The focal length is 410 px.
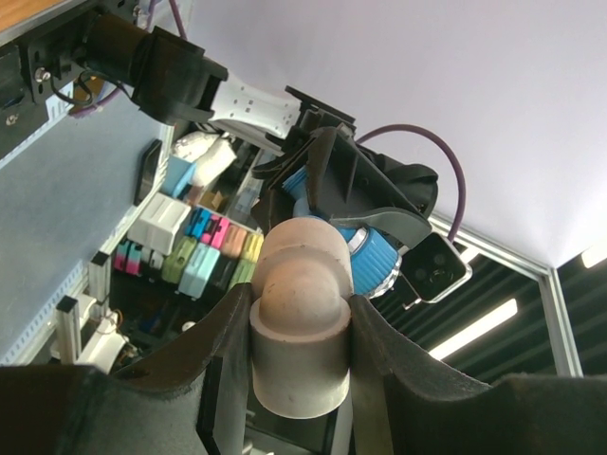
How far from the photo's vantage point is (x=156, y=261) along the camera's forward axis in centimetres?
397.8

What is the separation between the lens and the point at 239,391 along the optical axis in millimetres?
103

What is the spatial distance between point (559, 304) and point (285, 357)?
0.93 metres

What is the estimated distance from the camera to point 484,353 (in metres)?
2.77

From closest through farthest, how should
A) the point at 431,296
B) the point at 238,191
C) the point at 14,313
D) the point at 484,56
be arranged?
the point at 431,296
the point at 14,313
the point at 484,56
the point at 238,191

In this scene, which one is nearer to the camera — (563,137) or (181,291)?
(563,137)

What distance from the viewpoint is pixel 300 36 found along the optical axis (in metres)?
0.71

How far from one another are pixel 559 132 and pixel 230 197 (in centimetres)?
419.0

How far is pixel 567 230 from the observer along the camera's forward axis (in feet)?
2.76

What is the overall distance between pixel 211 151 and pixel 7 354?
385.6 cm

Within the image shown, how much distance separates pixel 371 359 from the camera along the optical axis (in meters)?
0.08

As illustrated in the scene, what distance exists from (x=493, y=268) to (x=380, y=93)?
2.67m

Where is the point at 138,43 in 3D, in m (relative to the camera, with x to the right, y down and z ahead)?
(-0.172, -0.192, 0.425)

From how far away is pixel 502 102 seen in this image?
70.4 cm

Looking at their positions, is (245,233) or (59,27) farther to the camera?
(245,233)

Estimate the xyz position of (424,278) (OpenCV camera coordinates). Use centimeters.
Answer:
(9.2, 3.9, 31.1)

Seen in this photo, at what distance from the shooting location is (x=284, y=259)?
0.13 metres
